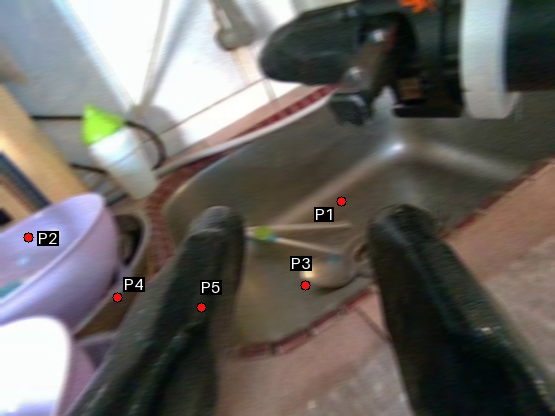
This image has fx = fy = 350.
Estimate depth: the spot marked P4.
223 millimeters.
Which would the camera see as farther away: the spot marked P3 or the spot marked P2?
The spot marked P3.
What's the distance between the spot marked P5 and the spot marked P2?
315 millimeters.
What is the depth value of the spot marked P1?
516 millimeters.
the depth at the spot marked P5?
62 millimeters.
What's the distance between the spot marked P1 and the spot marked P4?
358 millimeters.
